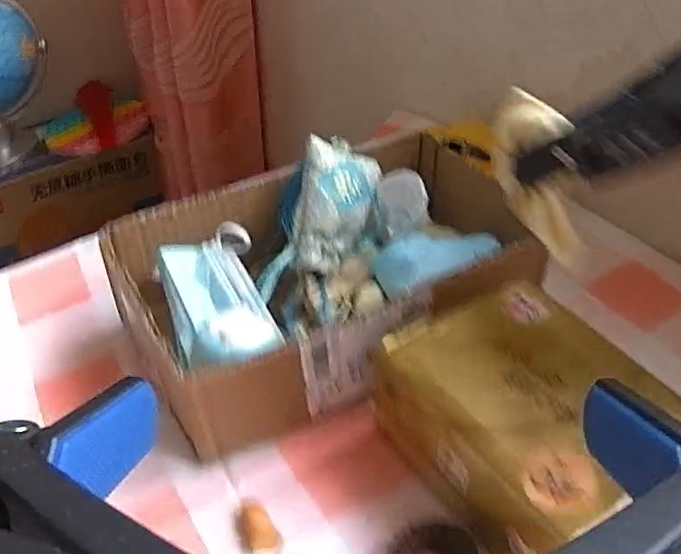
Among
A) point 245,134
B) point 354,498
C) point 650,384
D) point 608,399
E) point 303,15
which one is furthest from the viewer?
point 245,134

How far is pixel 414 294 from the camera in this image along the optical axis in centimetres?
32.3

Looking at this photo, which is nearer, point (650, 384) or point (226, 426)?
point (650, 384)

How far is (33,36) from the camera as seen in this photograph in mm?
931

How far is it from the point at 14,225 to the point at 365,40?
2.181 ft

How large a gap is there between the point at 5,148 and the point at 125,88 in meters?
0.281

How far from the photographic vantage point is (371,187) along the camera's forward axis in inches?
15.24

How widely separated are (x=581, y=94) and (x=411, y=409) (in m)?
0.300

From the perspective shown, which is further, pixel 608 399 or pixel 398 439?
pixel 398 439

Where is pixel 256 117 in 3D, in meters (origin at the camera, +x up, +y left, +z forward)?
(0.238, 0.127, 0.968)

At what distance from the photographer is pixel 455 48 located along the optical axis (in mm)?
565

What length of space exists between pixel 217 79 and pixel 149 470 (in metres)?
0.680

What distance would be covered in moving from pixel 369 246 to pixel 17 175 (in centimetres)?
80.8

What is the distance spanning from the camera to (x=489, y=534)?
26.5 cm

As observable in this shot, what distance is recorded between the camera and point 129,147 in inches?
40.44

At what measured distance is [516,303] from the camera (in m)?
0.317

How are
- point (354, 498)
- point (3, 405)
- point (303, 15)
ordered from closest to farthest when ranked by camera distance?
point (354, 498) → point (3, 405) → point (303, 15)

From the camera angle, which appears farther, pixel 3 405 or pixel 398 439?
pixel 3 405

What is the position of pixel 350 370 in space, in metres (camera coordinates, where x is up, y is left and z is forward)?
(-0.047, -0.005, 0.329)

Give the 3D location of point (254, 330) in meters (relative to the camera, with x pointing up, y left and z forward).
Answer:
(-0.025, 0.041, 0.311)

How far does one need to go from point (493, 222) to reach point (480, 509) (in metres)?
0.197

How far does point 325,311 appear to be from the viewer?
1.203 ft

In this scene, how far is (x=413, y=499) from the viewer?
301mm
